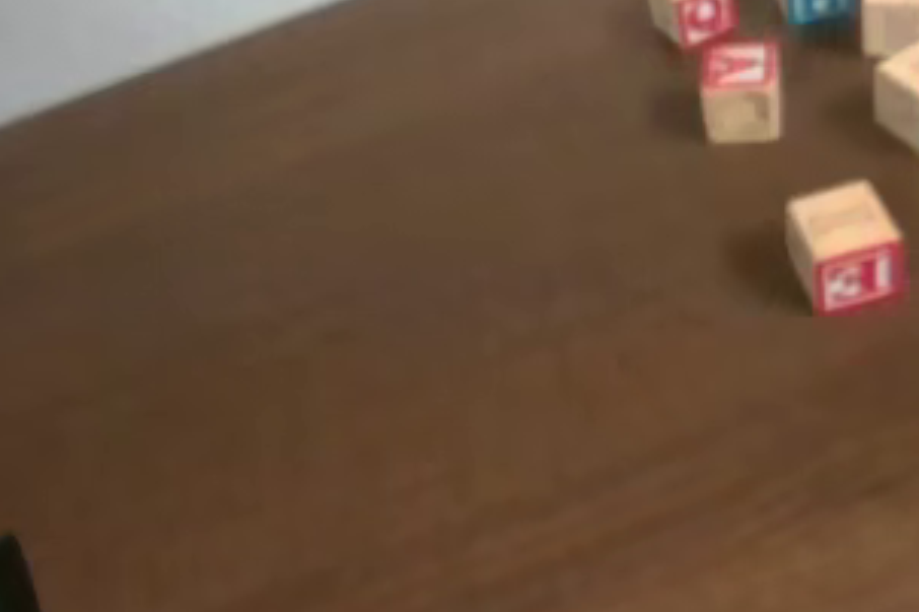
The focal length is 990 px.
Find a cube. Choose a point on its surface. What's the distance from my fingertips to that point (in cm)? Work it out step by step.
Where the fingertips would meet: pixel (512, 583), depth: about 9.5 cm
Cube: pixel (841, 232), depth: about 33.8 cm
Forward = object depth - fingertip depth = 33.8 - 9.5 = 24.3 cm
Right of the fingertips: about 11.0 cm
Down from the fingertips: about -3.4 cm
Distance = sqrt(forward^2 + right^2 + down^2) = sqrt(24.3^2 + 11.0^2 + (-3.4)^2) = 26.9 cm
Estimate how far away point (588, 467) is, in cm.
33.6
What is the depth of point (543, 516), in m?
0.33
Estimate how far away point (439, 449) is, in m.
0.36
